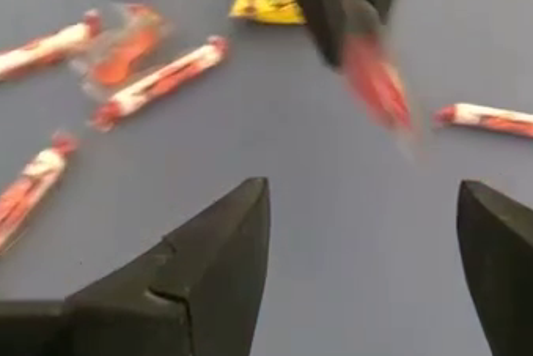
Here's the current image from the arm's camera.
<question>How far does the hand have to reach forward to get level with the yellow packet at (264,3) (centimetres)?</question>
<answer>About 22.3 centimeters</answer>
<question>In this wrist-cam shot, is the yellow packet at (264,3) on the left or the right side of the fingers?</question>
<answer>Left</answer>
